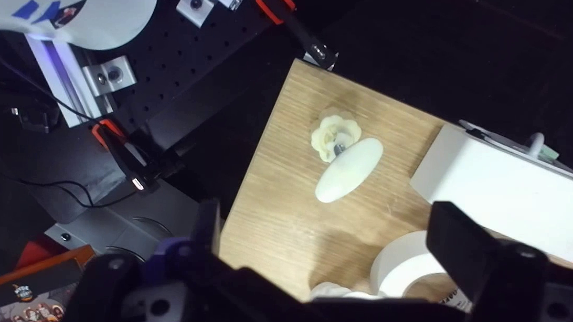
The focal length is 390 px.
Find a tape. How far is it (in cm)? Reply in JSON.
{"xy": [394, 257], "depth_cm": 44.8}
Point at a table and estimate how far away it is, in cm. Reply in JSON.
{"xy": [276, 196], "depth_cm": 48.0}
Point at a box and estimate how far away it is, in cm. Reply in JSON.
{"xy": [512, 191], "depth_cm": 38.9}
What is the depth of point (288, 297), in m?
0.089
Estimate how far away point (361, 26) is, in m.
1.210
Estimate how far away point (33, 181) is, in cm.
52.9
